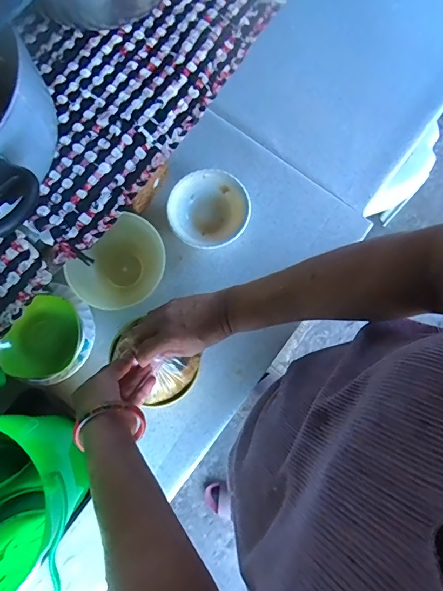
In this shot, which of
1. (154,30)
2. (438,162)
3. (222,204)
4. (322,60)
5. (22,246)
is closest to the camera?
(22,246)

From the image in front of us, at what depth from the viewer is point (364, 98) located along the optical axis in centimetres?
64.8

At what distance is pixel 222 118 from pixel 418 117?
0.31 metres

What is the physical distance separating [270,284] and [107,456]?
23.0 cm

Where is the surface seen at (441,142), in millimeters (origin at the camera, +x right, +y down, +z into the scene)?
(748, -522, 1376)

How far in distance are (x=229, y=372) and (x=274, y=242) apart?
0.20 metres

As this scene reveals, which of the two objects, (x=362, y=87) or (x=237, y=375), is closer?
(x=237, y=375)

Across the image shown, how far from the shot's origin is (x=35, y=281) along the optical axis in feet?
1.43

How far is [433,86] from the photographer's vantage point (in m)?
0.64

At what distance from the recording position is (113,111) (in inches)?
18.30

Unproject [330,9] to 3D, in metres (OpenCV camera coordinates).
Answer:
(0.180, -0.471, 0.665)

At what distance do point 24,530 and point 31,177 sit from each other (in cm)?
36.4

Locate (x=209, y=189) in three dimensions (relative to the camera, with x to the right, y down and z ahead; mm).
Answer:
(-17, -154, 588)

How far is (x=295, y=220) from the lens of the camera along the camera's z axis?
23.96 inches

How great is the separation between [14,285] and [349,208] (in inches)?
18.40

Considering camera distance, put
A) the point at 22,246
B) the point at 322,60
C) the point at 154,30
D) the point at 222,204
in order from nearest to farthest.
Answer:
the point at 22,246
the point at 154,30
the point at 222,204
the point at 322,60

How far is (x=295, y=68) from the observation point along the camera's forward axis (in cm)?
65.5

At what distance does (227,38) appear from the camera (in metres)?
0.49

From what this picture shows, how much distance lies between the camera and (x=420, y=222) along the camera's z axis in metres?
1.35

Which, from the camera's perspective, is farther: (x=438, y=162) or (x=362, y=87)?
(x=438, y=162)

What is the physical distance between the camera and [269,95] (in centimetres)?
64.4

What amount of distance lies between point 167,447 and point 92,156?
383mm
